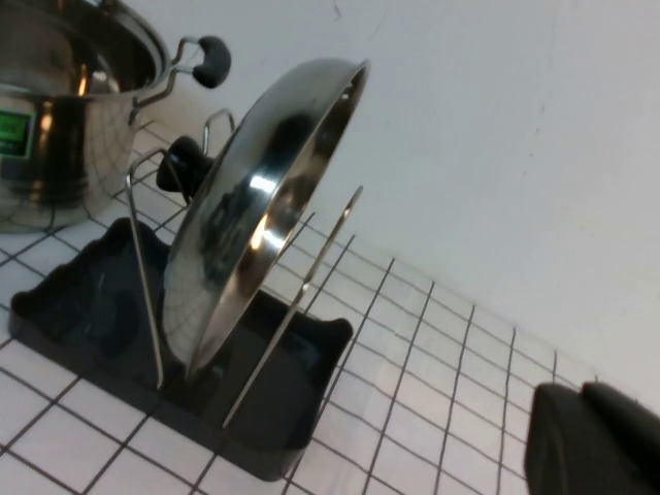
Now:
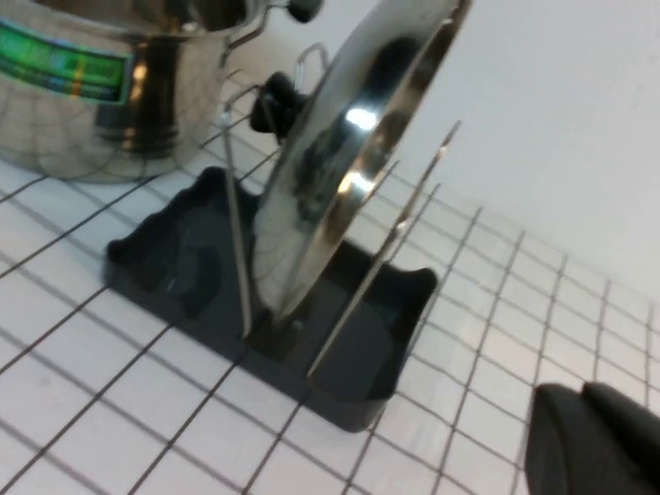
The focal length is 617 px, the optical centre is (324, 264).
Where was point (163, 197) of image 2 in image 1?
[73, 247]
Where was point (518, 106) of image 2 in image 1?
[424, 164]
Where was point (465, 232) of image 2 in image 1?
[379, 282]
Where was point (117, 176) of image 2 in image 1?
[24, 226]
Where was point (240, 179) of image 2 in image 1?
[155, 230]
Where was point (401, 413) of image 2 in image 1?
[318, 460]
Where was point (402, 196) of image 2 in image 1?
[317, 247]
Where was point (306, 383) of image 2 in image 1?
[222, 433]
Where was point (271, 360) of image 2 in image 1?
[185, 411]
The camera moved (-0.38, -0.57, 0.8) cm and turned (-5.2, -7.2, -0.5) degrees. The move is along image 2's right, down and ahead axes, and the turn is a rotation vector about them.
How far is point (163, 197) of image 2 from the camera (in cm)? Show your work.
Match in image 1: (73, 247)
Lens distortion: small
Corrected for the turn = (73, 247) rotated by (5.2, 7.2, 0.5) degrees = (159, 191)
Disparity in y = 191 - 197 = -6 px, too small to triangulate
Estimated depth ≈ 48.3 cm
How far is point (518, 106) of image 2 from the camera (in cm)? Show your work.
Match in image 1: (424, 164)
Lens distortion: small
Corrected for the turn = (424, 164) rotated by (5.2, 7.2, 0.5) degrees = (510, 103)
Disparity in x = 510 - 518 = -8 px, too small to triangulate
Estimated depth ≈ 57.7 cm
